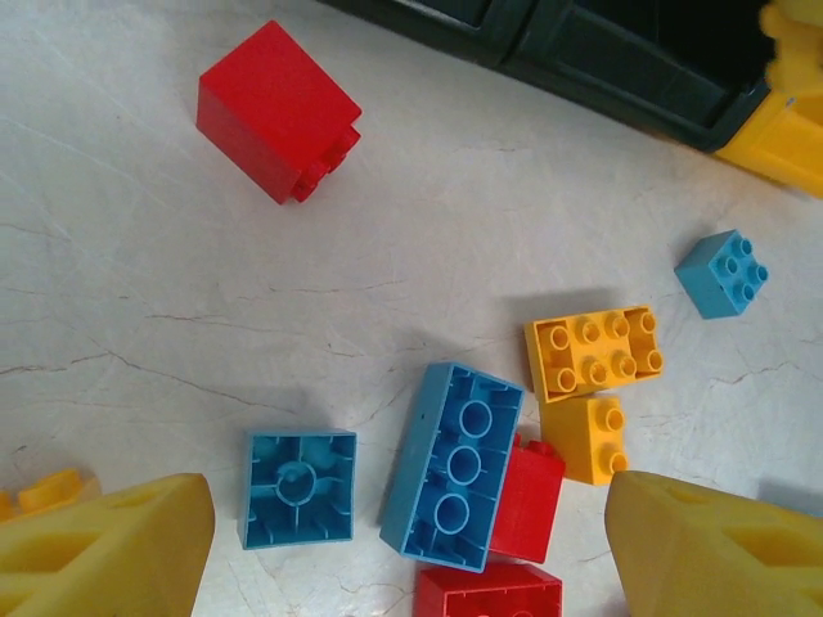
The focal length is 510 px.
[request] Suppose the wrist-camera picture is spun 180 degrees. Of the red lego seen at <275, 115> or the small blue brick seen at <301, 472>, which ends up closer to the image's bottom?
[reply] the red lego
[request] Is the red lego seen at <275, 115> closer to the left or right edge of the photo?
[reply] left
